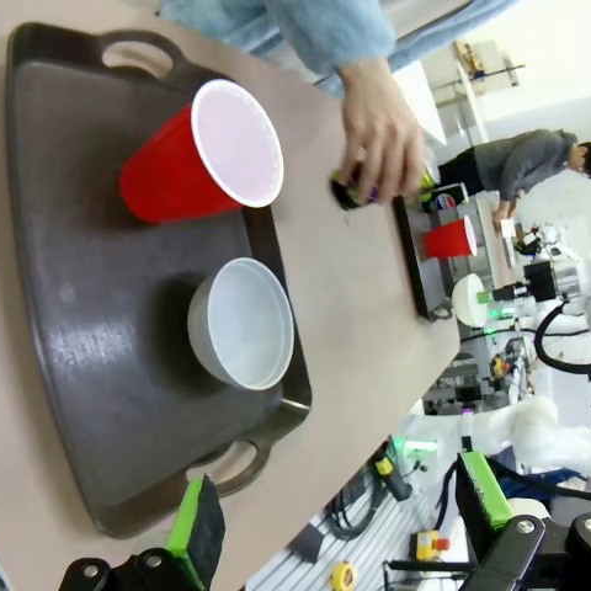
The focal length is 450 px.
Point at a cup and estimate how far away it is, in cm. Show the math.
Pixel: (451, 239)
Endpoints: (449, 224), (451, 256)
Size in the image = sqrt((451 - 449)^2 + (256 - 224)^2) = 32 px
Actual size ≈ 7.8 cm
Depth = focal length * actual size / size in the image = 450 * 7.8 / 32 = 109.7 cm
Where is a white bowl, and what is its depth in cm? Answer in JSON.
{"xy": [240, 323], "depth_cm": 40.9}
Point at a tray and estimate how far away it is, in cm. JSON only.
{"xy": [142, 415], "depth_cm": 31.7}
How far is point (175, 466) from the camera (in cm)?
33.6
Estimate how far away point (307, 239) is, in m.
0.58
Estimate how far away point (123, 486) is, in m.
0.29
